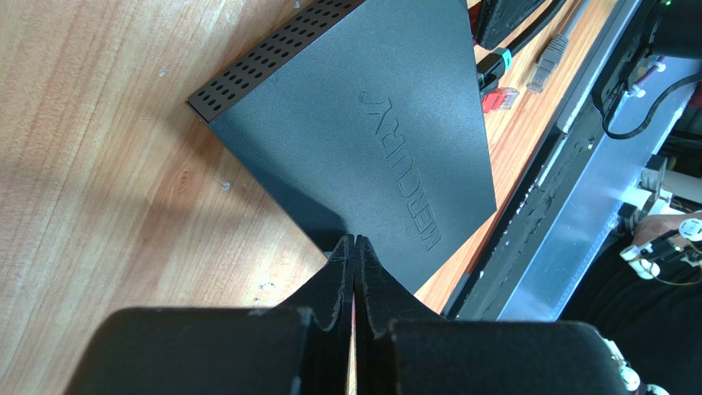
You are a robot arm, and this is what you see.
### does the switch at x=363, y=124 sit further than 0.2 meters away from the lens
no

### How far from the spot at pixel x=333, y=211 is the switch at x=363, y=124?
0.035 meters

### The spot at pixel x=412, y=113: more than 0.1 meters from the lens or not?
yes

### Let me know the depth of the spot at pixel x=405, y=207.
0.164 meters

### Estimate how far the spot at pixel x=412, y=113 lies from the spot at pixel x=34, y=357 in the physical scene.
0.153 meters

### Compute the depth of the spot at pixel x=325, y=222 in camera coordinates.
0.138 meters

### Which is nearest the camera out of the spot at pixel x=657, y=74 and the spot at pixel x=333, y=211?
the spot at pixel x=333, y=211

